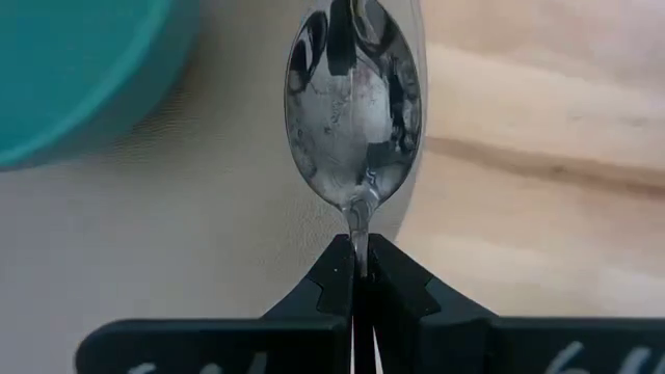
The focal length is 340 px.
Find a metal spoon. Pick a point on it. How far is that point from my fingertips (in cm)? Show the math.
Where the fingertips would meet: pixel (362, 245), depth ≈ 10.9 cm
Metal spoon: pixel (351, 91), depth ≈ 9.5 cm
Ahead = object depth − fingertip depth = 9.5 − 10.9 = -1.4 cm
Right of the fingertips ≈ -0.4 cm
Down from the fingertips ≈ -4.6 cm
Distance = √(ahead² + right² + down²) = √((-1.4)² + (-0.4)² + (-4.6)²) = 4.8 cm
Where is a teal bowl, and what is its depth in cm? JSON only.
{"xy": [94, 58], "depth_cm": 15.6}
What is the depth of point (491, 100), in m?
0.164
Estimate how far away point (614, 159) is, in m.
0.165
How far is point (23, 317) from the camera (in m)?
0.160
